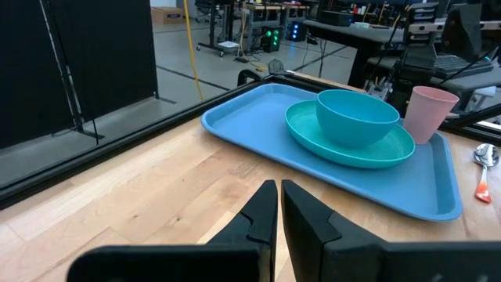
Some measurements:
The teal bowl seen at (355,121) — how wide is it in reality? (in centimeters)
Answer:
12.7 centimeters
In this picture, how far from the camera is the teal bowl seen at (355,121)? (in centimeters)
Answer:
41.2 centimeters
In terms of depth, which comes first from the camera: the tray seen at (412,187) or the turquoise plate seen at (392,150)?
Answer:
the tray
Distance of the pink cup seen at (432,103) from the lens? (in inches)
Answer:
19.0 inches
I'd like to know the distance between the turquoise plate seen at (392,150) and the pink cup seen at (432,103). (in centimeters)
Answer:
12.2 centimeters
